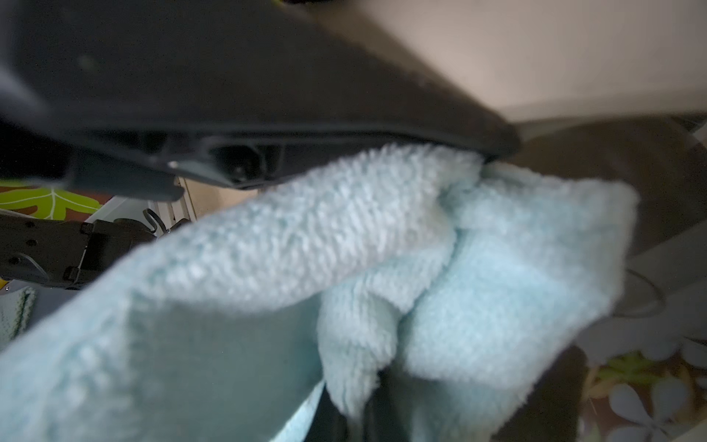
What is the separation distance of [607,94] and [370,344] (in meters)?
0.071

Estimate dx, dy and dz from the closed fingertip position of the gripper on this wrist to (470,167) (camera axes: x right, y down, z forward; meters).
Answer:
(0.028, -0.063, -0.035)

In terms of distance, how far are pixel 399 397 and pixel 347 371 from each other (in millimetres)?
22

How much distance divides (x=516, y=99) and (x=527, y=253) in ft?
0.104

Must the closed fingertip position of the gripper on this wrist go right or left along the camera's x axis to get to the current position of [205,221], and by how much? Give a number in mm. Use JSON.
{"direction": "left", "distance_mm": 33}

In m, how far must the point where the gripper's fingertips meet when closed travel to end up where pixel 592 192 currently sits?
0.087

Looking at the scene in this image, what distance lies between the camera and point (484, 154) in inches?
2.37

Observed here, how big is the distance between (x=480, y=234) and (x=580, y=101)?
0.102 ft

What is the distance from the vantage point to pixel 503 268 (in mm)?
61

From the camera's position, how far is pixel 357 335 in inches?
2.69

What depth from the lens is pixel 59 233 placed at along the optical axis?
0.876 ft

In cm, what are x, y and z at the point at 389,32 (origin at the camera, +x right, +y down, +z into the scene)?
(1.0, -4.5, 6.3)

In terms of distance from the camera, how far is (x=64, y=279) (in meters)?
0.262

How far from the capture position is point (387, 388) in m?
0.070

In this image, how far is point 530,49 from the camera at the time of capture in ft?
0.163

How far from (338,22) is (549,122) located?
5.9 cm

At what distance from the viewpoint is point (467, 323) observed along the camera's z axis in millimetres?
67

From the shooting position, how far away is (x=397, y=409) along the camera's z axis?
71 mm

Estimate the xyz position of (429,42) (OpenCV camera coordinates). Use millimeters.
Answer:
(19, -40, 59)

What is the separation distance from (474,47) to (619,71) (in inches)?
1.01

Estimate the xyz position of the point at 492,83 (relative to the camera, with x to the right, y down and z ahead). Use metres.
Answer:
(0.031, -0.028, 0.054)
